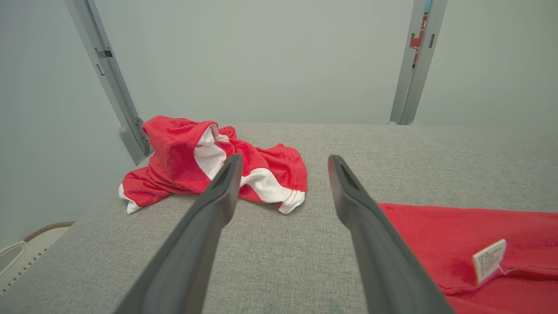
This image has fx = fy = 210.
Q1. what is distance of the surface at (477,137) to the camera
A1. 34.8 cm.

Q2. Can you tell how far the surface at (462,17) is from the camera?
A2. 51.9 cm.

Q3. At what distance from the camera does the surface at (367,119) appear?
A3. 70.6 cm.

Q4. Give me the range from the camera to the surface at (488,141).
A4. 33.1 cm.

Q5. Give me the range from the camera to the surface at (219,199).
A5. 7.8 cm.

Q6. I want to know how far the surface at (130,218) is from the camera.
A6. 24.9 cm.

